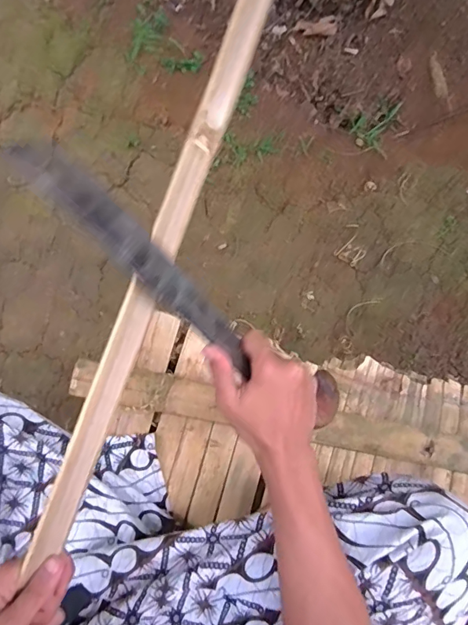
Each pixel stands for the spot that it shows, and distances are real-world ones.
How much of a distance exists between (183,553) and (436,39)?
5.008 feet

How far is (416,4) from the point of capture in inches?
53.40

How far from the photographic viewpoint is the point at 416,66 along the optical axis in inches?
52.37

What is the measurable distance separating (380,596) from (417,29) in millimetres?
1523

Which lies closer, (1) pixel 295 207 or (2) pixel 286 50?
(1) pixel 295 207

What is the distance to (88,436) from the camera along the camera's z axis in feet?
1.132

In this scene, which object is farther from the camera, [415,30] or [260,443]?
[415,30]

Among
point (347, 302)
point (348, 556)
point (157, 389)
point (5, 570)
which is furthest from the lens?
point (347, 302)

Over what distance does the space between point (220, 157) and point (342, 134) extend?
352mm

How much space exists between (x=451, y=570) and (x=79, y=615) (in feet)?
1.130

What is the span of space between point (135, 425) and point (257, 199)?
799mm

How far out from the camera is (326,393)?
0.477m

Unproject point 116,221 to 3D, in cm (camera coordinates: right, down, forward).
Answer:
(-8.2, -6.3, 32.0)

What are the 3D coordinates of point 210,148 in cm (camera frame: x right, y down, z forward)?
(-1.8, -12.9, 36.1)

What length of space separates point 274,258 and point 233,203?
19.3cm

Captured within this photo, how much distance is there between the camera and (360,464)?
0.529 meters

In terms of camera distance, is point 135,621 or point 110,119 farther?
point 110,119

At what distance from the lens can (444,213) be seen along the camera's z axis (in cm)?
115.7

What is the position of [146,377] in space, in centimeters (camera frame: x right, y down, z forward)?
(-10.8, 8.2, 55.3)

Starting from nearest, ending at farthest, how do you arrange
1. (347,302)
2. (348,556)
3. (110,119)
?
(348,556), (347,302), (110,119)

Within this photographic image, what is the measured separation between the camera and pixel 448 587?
1.116 ft

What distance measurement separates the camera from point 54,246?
1.195 meters
